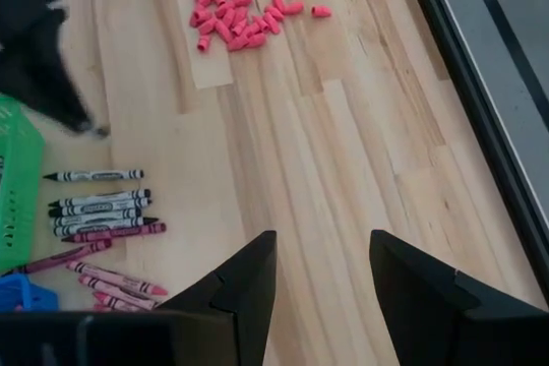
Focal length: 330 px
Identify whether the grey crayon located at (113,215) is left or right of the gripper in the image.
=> left
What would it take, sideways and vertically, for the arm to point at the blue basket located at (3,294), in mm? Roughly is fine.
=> left 235; down 112
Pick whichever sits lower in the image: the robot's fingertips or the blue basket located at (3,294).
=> the blue basket located at (3,294)
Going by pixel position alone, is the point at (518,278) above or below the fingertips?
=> below
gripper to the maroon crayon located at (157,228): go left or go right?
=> left
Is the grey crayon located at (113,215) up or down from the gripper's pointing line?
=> down
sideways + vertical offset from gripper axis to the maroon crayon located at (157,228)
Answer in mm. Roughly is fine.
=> left 140; down 90
